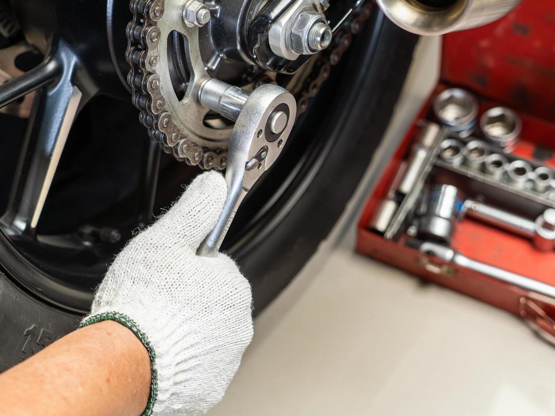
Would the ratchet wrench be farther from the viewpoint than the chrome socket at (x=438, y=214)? no
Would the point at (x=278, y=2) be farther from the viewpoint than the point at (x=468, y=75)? no
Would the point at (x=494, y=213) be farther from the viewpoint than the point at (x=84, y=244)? yes
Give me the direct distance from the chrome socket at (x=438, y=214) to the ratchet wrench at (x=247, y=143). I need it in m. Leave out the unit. 0.302
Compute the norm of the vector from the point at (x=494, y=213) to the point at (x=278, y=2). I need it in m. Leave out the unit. 0.357
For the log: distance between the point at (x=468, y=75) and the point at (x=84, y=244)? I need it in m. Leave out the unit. 0.435
